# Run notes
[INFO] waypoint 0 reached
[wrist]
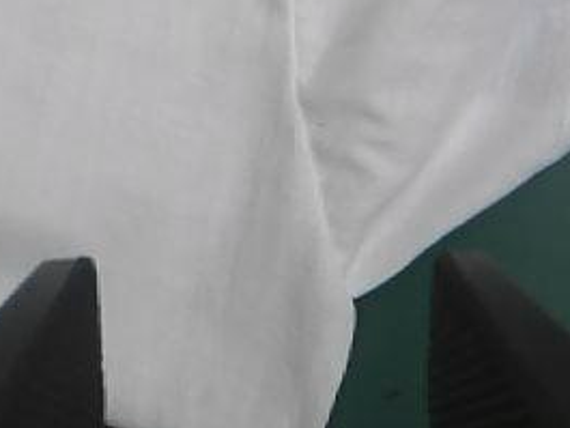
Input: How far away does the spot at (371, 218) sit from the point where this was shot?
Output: 28.7 centimetres
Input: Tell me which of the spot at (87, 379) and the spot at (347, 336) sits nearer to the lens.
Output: The spot at (87, 379)
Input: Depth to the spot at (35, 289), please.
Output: 11.1 centimetres
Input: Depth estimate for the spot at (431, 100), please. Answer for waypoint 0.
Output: 27.9 centimetres
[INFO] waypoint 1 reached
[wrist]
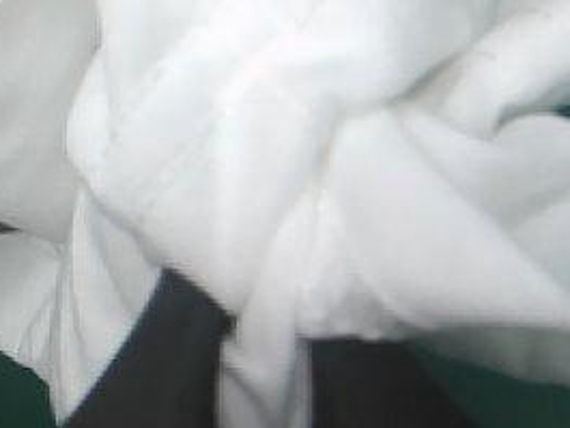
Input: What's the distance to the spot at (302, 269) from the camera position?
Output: 9.9 centimetres
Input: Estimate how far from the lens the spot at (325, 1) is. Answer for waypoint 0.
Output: 28.6 centimetres
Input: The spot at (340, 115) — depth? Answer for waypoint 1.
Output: 10.3 centimetres
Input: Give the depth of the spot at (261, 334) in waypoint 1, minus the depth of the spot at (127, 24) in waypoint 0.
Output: -19.2 centimetres
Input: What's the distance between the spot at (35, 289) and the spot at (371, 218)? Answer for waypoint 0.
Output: 18.3 centimetres
